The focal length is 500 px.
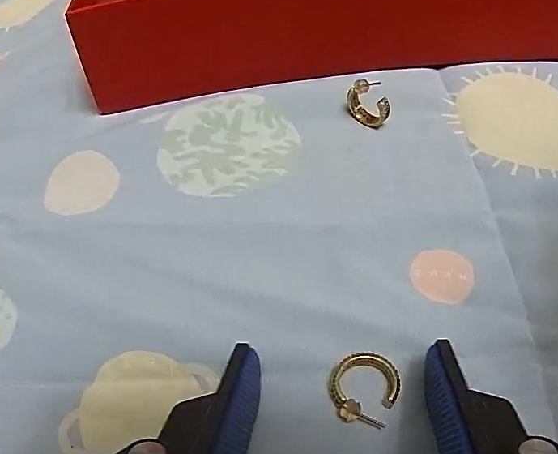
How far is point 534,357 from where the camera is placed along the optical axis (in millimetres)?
121

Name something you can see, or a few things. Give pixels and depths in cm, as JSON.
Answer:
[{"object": "red tray", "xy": [343, 46], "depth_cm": 18.8}]

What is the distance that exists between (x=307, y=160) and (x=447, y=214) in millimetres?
51

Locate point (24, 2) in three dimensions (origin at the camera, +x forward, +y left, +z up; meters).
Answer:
(0.280, 0.174, 0.147)

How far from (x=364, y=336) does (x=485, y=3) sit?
0.468ft

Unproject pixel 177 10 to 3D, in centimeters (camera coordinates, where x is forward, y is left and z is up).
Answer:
(16.6, 3.8, 7.6)

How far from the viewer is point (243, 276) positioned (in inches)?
5.69

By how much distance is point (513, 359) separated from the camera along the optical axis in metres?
0.121

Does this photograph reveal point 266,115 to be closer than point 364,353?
No

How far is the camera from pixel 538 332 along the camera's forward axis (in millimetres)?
125

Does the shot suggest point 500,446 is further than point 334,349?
No

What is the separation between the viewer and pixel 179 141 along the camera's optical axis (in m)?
0.181

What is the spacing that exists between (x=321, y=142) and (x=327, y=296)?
0.205ft

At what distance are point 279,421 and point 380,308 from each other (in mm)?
42

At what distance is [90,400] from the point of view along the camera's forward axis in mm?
123

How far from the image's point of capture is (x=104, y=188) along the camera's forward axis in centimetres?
16.9

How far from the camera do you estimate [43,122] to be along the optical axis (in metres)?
0.196

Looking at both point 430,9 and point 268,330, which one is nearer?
point 268,330
